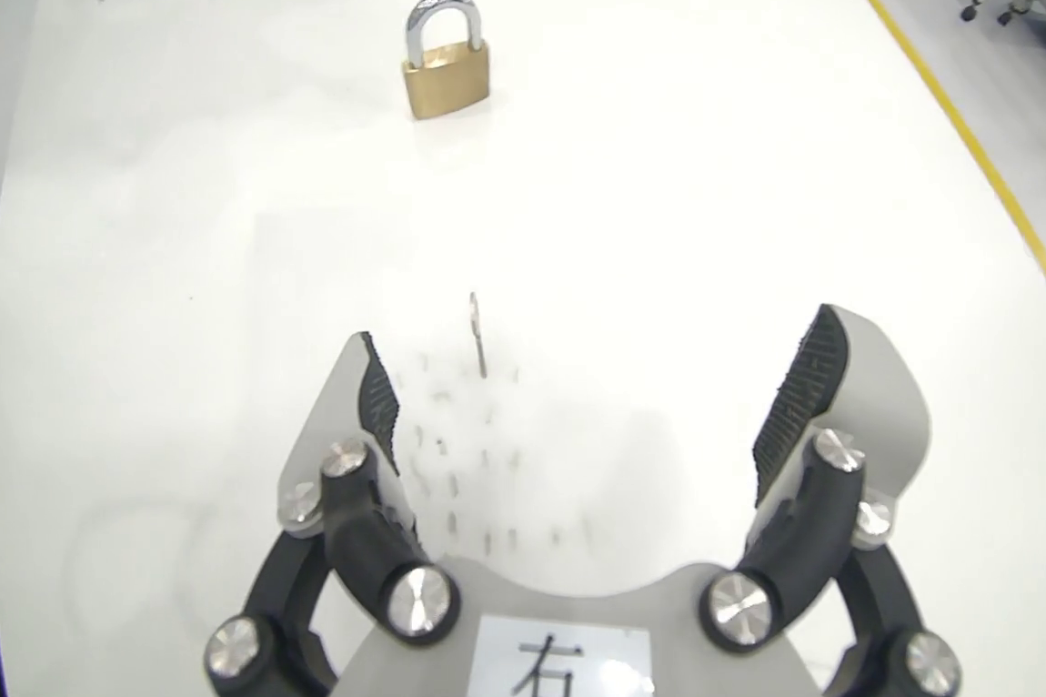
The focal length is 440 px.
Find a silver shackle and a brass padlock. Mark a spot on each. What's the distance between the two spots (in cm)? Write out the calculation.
Silver shackle: at (437, 1), depth ≈ 18.3 cm
Brass padlock: at (446, 78), depth ≈ 21.8 cm
Gap across the image ≈ 1.7 cm
Depth gap = 21.8 − 18.3 = 3.5 cm
Total distance = √(gap across the image² + depth gap²) = √(1.7² + 3.5²) = 3.9 cm
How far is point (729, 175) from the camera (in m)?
0.26
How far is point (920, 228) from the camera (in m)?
0.27
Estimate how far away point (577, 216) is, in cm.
22.9
